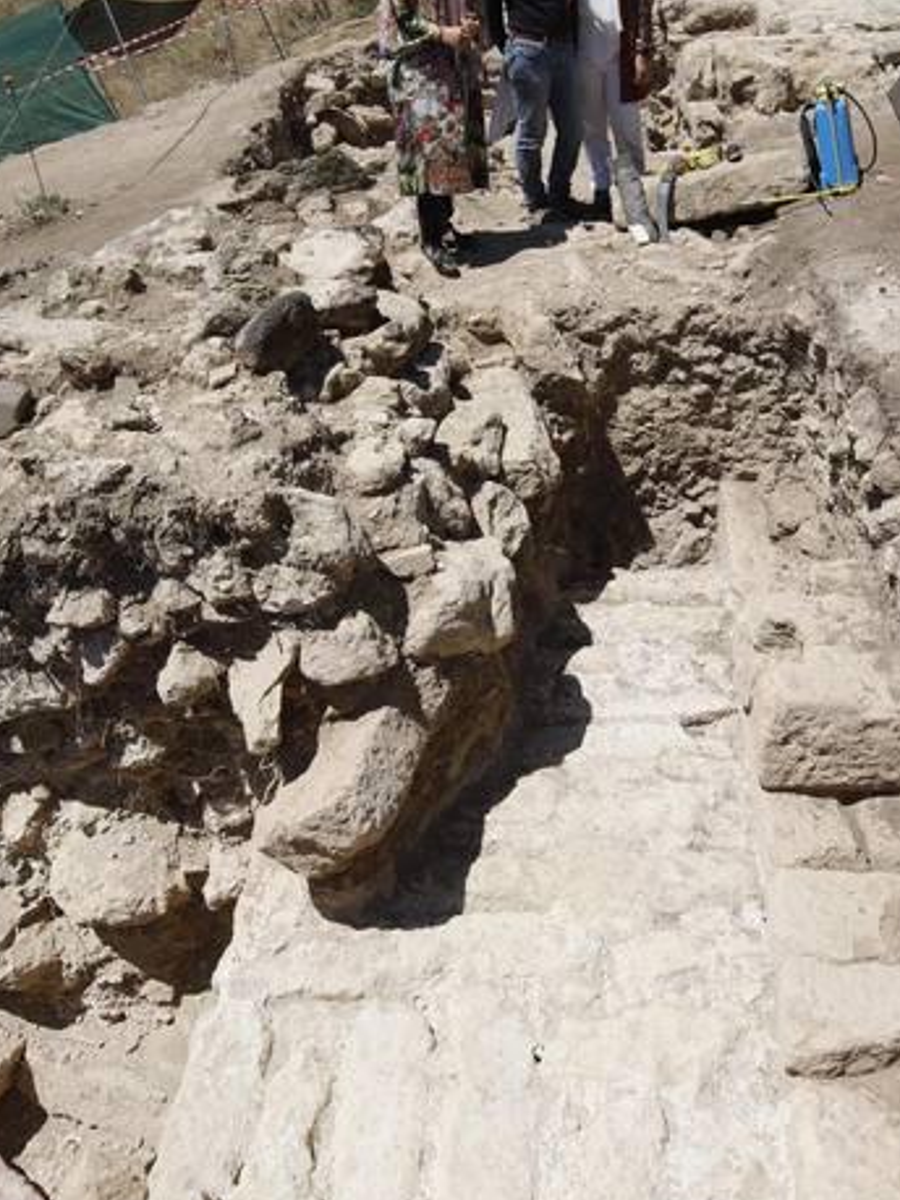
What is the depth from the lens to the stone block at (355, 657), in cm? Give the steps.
Edges: (300, 675), (393, 637)
Real span across the line of sight ≈ 30.5 cm
Apparent span = sqrt((393 - 300)^2 + (675 - 637)^2) = 100 px
Focal length ≈ 1250 px
Distance = focal length * real span / apparent span = 1250 * 30.5 / 100 = 381.2 cm
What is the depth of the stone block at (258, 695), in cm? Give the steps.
Edges: (279, 632), (256, 758)
Real span across the line of sight ≈ 39.1 cm
Apparent span = sqrt((279 - 256)^2 + (758 - 632)^2) = 128 px
Distance = focal length * real span / apparent span = 1250 * 39.1 / 128 = 381.8 cm
